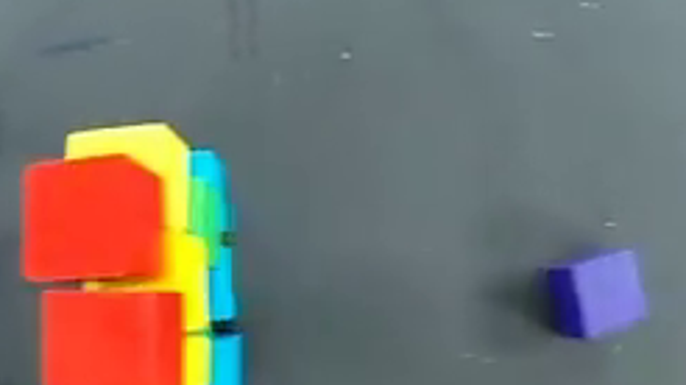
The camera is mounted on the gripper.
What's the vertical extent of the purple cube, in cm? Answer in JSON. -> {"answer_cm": 3.1}
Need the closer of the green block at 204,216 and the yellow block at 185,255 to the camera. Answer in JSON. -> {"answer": "yellow block"}
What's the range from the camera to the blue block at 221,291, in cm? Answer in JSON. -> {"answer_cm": 23.7}
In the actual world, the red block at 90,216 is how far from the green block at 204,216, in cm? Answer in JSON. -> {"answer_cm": 7.6}
